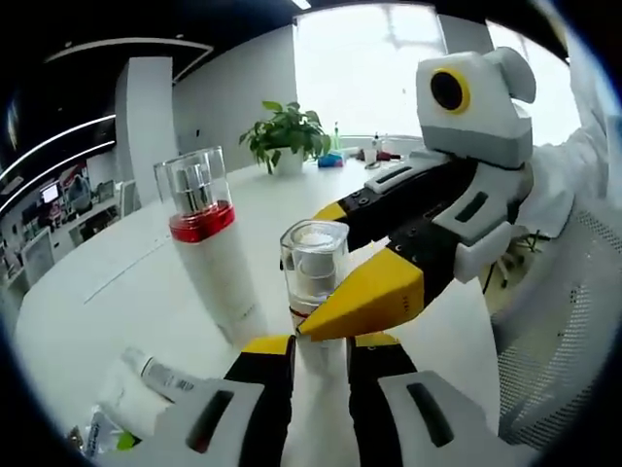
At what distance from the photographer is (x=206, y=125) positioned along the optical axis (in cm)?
261.5

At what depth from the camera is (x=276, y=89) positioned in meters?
2.104

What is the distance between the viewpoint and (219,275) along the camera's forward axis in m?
0.115

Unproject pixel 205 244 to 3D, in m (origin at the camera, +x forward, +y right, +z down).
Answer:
(0.104, -0.061, 0.006)

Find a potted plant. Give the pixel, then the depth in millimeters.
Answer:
[284, 136], 747 millimeters

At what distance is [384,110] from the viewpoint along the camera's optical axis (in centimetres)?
187.2

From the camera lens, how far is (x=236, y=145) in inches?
102.91

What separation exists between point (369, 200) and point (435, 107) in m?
0.074

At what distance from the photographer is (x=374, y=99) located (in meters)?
1.853

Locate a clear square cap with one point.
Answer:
(313, 268)

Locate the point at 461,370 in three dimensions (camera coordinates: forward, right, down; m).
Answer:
(0.112, 0.126, 0.118)

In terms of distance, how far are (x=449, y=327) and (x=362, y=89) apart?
242.4 centimetres

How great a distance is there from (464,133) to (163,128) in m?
3.183

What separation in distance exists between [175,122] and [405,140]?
151.79 inches

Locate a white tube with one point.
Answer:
(146, 381)

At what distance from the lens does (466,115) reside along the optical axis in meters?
0.073

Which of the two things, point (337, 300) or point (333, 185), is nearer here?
point (337, 300)

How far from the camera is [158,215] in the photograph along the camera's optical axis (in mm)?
571

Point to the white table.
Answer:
(117, 292)

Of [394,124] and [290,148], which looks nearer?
[290,148]

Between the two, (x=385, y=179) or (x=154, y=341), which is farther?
(x=154, y=341)
